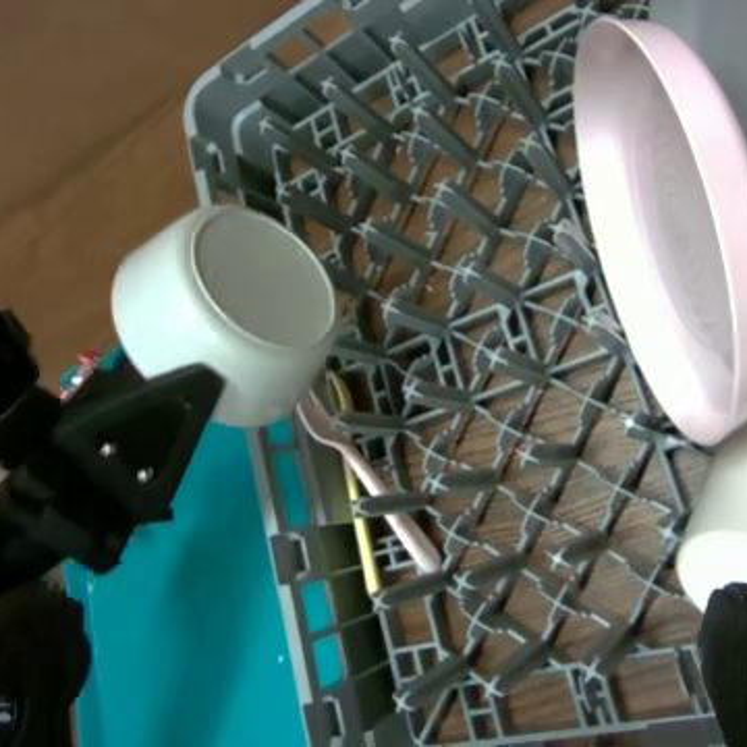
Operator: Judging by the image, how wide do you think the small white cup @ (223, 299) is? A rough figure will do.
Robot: 107 millimetres
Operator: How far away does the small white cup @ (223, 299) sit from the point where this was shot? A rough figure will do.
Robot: 316 millimetres
